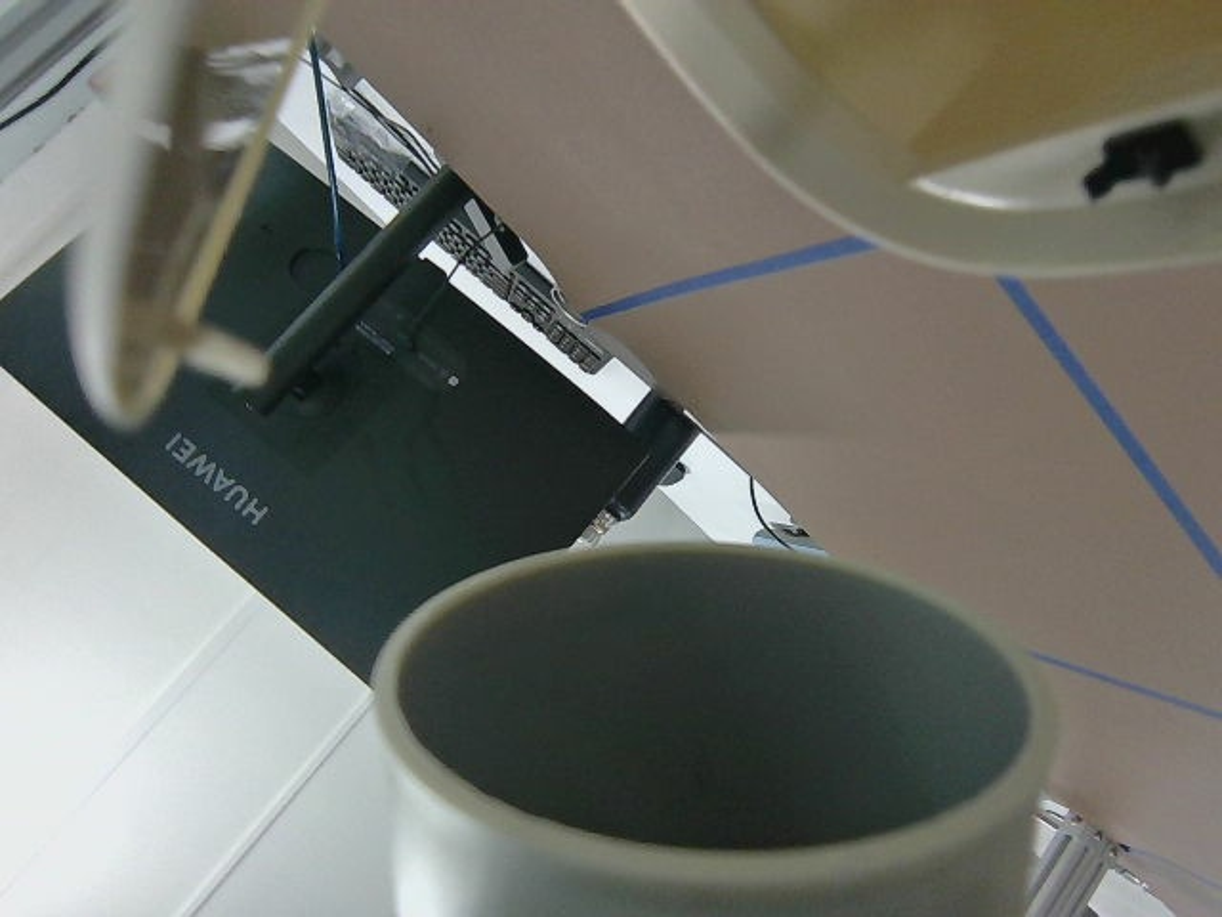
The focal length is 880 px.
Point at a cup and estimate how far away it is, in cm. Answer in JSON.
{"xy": [652, 730], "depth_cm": 15.3}
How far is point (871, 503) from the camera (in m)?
0.65
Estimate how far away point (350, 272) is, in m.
0.72
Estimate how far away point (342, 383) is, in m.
0.78
